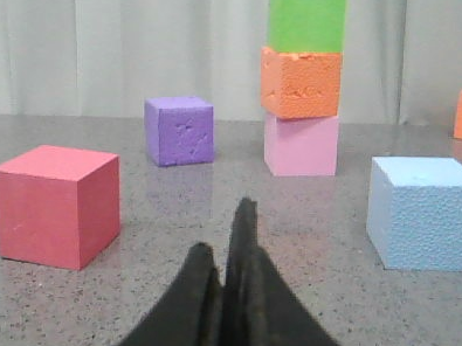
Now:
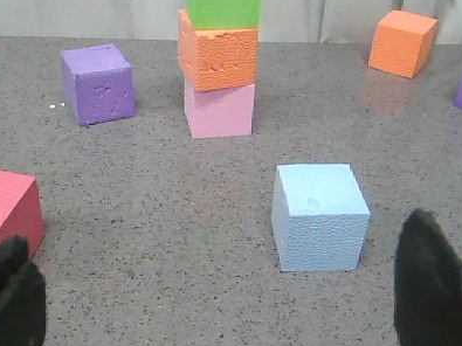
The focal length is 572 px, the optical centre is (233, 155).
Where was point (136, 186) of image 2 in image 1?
[216, 204]
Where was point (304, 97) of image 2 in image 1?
[389, 155]
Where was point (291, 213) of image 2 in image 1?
[395, 184]
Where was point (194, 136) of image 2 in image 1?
[276, 174]
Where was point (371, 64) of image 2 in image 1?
[457, 136]
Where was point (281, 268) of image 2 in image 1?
[384, 265]
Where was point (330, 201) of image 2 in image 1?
[438, 179]
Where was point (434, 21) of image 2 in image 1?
out of view
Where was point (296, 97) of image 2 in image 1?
[380, 155]
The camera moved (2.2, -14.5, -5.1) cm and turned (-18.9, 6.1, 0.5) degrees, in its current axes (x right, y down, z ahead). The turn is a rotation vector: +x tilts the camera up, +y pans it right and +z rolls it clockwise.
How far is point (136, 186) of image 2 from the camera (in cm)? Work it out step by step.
Same point in image 1: (216, 204)
Lens distortion: small
With the camera's turn undone = (216, 204) rotated by (18.9, -6.1, -0.5) degrees = (152, 12)
Parallax in y = 12 − 186 = -174 px
Pixels from centre = 12 − 155 = -143 px
Depth = (focal length × move down − pixels from centre × move ahead) / parallax = (572 × (-14.5) − (-143) × (-5.1)) / (-174) = (-8294 − 729.3) / (-174) = -9023.3 / (-174) = 51.9 cm
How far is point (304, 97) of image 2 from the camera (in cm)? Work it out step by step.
Same point in image 1: (389, 155)
Lens distortion: small
With the camera's turn undone = (389, 155) rotated by (18.9, -6.1, -0.5) degrees = (331, -40)
Parallax in y = -40 − 97 = -137 px
Pixels from centre = -40 − 155 = -195 px
Depth = (focal length × move down − pixels from centre × move ahead) / parallax = (572 × (-14.5) − (-195) × (-5.1)) / (-137) = (-8294 − 994.5) / (-137) = -9288.5 / (-137) = 67.8 cm
